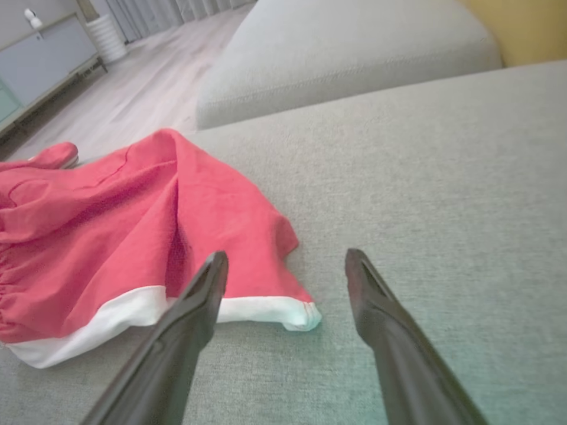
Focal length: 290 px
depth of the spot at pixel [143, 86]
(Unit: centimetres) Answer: 204.4 centimetres, roughly.
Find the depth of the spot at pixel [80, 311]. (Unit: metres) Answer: 0.171 metres.
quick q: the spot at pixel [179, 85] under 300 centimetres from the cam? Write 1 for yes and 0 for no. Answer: 1
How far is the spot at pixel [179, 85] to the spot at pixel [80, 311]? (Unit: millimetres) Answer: About 1920 millimetres.
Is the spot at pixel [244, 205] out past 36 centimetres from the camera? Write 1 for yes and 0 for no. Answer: 0
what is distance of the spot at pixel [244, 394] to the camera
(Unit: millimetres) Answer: Maybe 140 millimetres.
